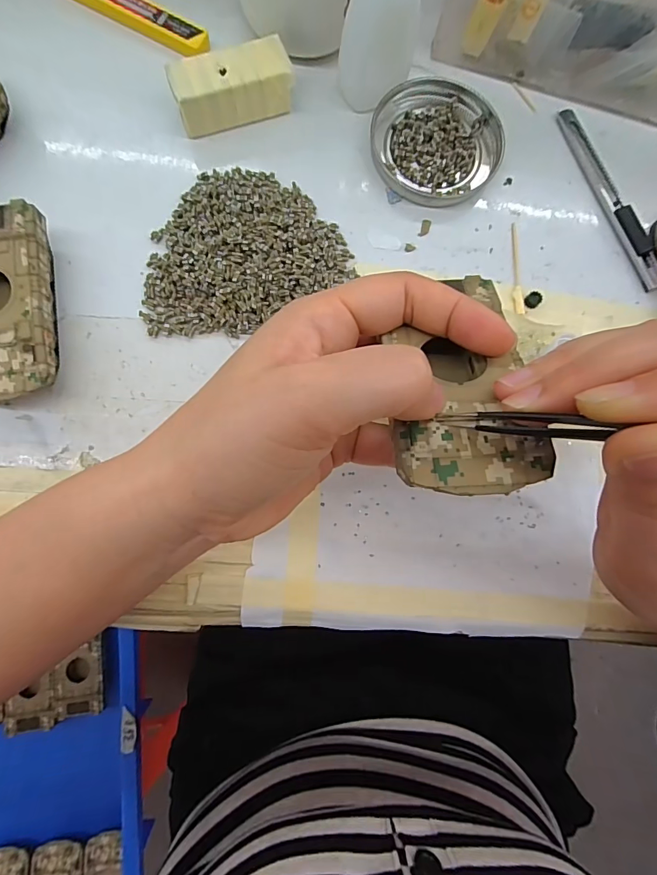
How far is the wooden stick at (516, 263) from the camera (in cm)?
25.1
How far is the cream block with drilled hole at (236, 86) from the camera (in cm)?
23.9
